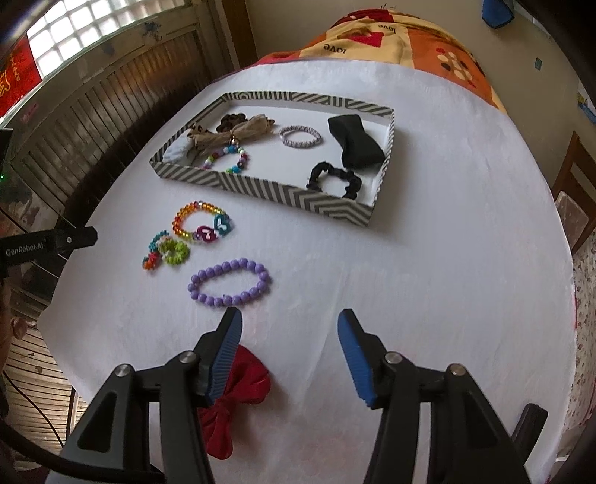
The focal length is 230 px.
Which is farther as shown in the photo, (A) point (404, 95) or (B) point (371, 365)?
(A) point (404, 95)

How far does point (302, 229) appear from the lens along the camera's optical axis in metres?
0.24

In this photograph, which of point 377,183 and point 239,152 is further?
point 239,152

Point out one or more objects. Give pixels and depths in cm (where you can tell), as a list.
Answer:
- wooden chair [573,194]
- slatted wooden wall [112,112]
- white table [428,260]: 20.4 cm
- patterned blanket [409,42]
- striped tray [260,188]: 24.2 cm
- purple bead bracelet [239,264]

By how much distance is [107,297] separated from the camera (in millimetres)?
228

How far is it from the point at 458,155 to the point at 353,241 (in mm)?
265

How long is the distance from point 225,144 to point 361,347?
336 mm

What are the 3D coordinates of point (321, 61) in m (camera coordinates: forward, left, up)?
(0.361, -0.073, 0.419)

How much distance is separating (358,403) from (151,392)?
16.1cm

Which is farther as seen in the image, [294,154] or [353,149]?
[294,154]

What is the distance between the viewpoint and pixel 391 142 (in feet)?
0.79

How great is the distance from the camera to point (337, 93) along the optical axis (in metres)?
0.34

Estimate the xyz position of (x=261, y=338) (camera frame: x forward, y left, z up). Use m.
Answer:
(0.191, 0.023, -0.075)

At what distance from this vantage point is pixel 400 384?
0.199ft

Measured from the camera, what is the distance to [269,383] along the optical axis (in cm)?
15.8

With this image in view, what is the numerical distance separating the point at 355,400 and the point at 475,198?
0.972 ft

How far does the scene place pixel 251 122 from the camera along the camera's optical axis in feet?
0.99

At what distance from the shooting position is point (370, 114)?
0.31m
